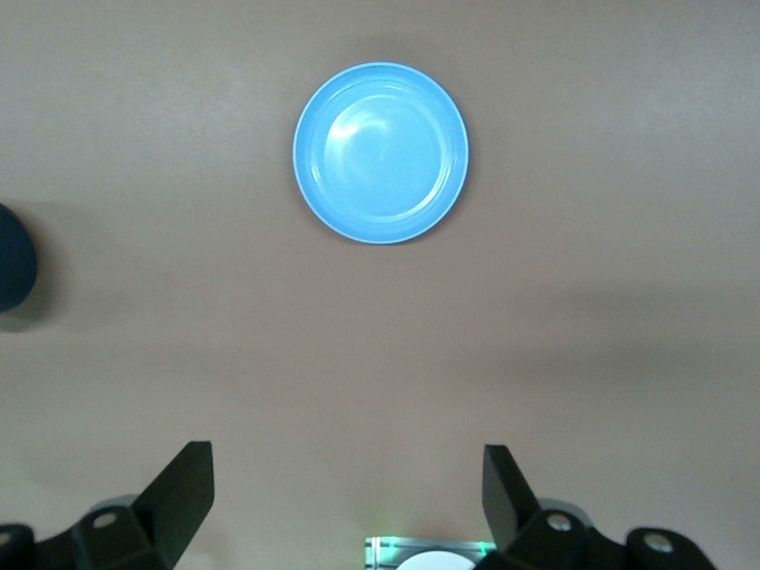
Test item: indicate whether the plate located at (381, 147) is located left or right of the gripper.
right
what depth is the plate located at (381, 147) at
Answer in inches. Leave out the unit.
21.0
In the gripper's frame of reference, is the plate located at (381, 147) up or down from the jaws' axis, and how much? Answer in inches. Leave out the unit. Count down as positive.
-7.0
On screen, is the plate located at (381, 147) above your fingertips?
yes
